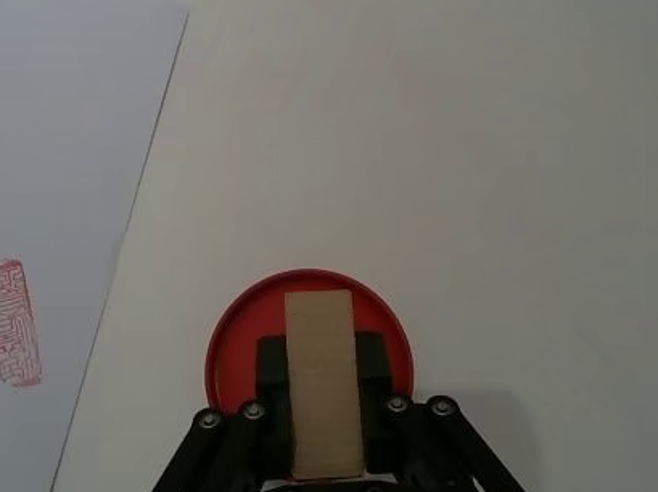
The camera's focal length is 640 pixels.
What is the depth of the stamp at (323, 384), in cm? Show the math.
Actual size ≈ 1.7 cm
Edge pixels: (288, 387), (357, 383)
Apparent size = sqrt((357 - 288)^2 + (387 - 383)^2) = 69 px
Distance from the camera = focal length * actual size / apparent size = 640 * 1.7 / 69 = 15.8 cm
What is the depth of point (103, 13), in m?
0.258
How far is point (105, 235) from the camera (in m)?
0.219
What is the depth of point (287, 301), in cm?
16.9
